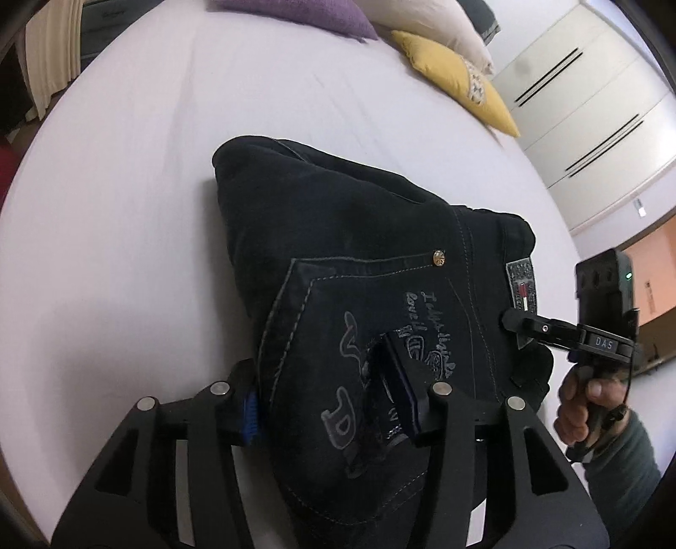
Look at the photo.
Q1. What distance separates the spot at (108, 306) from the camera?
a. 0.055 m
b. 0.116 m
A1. b.

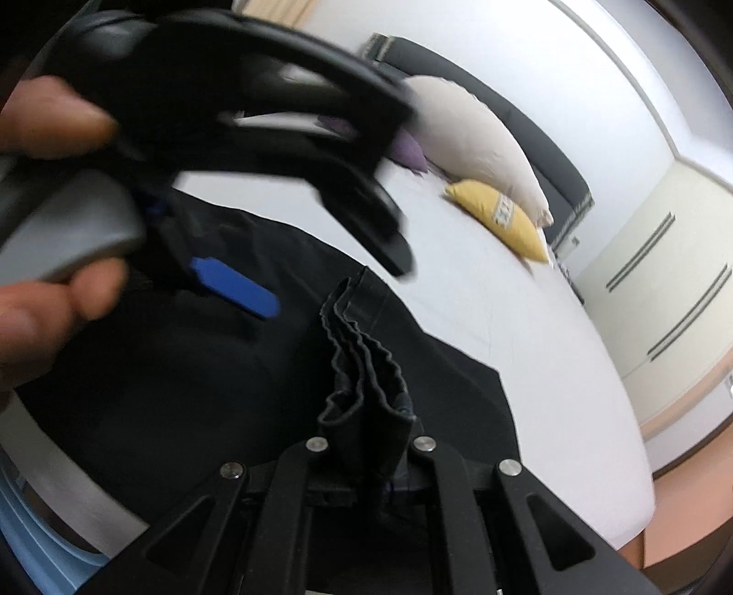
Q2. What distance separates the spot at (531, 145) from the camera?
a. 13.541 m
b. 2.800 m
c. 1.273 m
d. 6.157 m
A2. c.

